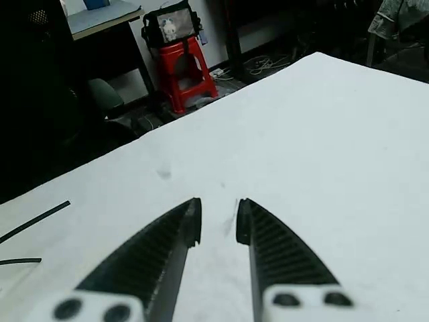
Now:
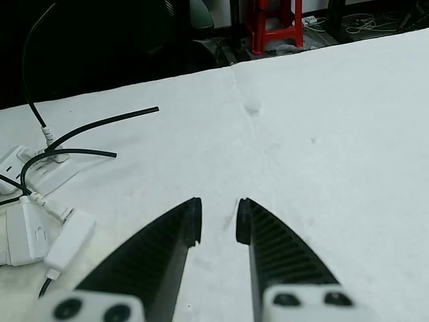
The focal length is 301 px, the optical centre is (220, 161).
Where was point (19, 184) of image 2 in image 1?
out of view
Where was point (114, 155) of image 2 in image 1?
[39, 260]
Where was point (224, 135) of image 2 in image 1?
[142, 205]
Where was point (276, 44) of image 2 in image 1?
[194, 99]
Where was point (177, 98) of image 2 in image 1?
[93, 183]
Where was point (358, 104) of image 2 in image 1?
[253, 142]
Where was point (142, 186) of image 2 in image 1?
[69, 283]
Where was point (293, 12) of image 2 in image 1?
[200, 69]
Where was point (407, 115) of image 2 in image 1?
[294, 140]
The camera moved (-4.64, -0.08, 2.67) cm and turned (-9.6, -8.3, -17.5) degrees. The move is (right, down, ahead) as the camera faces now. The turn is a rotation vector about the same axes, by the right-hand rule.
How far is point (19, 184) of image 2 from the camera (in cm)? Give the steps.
Same point in image 1: out of view, so can't triangulate
Depth ≈ 30.2 cm
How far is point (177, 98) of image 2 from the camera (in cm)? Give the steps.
Same point in image 1: (93, 183)
Lens distortion: small
Corrected for the turn = (93, 183) rotated by (9.6, 8.3, 17.5) degrees = (147, 102)
Shift in x = 147 - 177 = -30 px
Pixels from centre = 147 - 220 = -73 px
Depth = (focal length * move right - pixels from centre * move ahead) / shift = (301 * (-4.64) - (-73) * 2.67) / (-30) = (-1396.64 - (-194.91)) / (-30) = -1201.73 / (-30) = 40.1 cm
